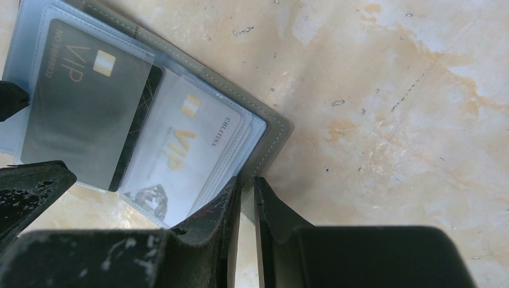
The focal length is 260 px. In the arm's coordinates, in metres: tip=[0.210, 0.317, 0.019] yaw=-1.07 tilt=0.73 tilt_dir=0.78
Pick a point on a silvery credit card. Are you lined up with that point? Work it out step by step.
Silvery credit card: at (188, 132)
Where the gripper would land if lowered vertically: (248, 180)
Error right in the picture ≈ -0.033 m
Error up in the picture ≈ 0.028 m
Picture right, in the arm's axes = (cos(yaw), sin(yaw)) = (cos(-1.07), sin(-1.07)) = (0.480, -0.877)
Picture up, in the arm's axes = (-sin(yaw), cos(yaw)) = (0.877, 0.480)
Move = error right · picture right + error up · picture up = -0.033 · (0.480, -0.877) + 0.028 · (0.877, 0.480) = (0.009, 0.042) m
Goal = tip + move = (0.210, 0.317) + (0.009, 0.042) = (0.219, 0.359) m
Distance to move = √(0.009² + 0.042²) = 0.043 m
Lined up (within 0.02 m)? 0.043 ≥ 0.02, so no
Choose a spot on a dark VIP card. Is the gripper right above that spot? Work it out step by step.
Dark VIP card: at (92, 75)
Where the gripper would land if lowered vertically: (248, 180)
Error right in the picture ≈ -0.076 m
Error up in the picture ≈ 0.059 m
Picture right, in the arm's axes = (cos(yaw), sin(yaw)) = (cos(-1.07), sin(-1.07)) = (0.480, -0.877)
Picture up, in the arm's axes = (-sin(yaw), cos(yaw)) = (0.877, 0.480)
Move = error right · picture right + error up · picture up = -0.076 · (0.480, -0.877) + 0.059 · (0.877, 0.480) = (0.015, 0.095) m
Goal = tip + move = (0.210, 0.317) + (0.015, 0.095) = (0.225, 0.412) m
Distance to move = √(0.015² + 0.095²) = 0.096 m
Lined up (within 0.02 m)? 0.096 ≥ 0.02, so no
